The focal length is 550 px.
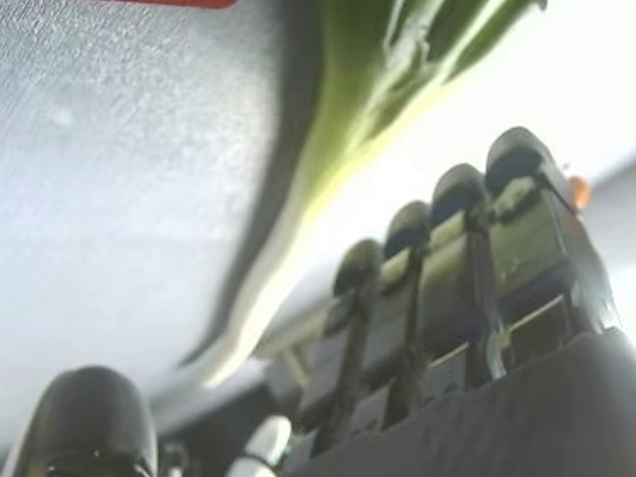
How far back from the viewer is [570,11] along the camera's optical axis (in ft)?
0.659

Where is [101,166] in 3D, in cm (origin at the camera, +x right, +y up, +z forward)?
(-6.0, 2.0, 16.0)

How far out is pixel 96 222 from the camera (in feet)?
0.605

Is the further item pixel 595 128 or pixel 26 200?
pixel 595 128

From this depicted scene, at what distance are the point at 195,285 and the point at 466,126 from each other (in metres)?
0.147

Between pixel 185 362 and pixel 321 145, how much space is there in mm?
297

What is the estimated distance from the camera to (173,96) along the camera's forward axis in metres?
0.148

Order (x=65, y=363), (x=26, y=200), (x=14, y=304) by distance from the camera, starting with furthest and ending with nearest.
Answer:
(x=65, y=363), (x=14, y=304), (x=26, y=200)

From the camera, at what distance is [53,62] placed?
12.2 centimetres

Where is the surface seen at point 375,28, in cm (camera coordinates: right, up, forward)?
(1.3, 4.5, 12.7)

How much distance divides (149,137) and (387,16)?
7.2 cm

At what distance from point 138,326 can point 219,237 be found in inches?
3.70

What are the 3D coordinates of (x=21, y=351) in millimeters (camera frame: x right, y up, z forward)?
(-138, -53, 255)

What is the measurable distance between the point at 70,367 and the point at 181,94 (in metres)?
0.218

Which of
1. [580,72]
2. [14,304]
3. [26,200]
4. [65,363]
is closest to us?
[26,200]

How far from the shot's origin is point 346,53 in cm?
13.6

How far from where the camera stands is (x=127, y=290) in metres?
0.245

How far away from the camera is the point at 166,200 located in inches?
7.51

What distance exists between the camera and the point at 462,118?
24.2 centimetres

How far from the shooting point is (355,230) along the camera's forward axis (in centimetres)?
30.9

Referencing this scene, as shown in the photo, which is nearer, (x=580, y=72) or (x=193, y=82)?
(x=193, y=82)

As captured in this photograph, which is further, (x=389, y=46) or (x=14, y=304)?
(x=14, y=304)

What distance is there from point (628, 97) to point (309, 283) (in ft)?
0.707
